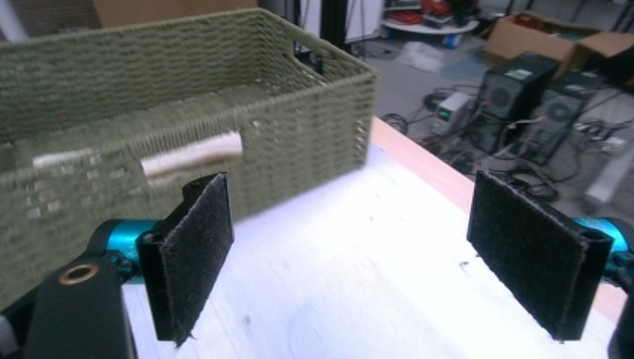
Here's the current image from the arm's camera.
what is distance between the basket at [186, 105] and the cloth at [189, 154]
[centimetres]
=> About 25.8 cm
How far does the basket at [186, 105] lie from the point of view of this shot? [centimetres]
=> About 48.1 cm
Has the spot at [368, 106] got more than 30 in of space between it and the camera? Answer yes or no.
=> No
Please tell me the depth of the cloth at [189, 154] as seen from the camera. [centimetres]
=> About 25.7 cm
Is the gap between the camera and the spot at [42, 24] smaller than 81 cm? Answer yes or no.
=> No
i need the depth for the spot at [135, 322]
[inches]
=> About 9.8 in
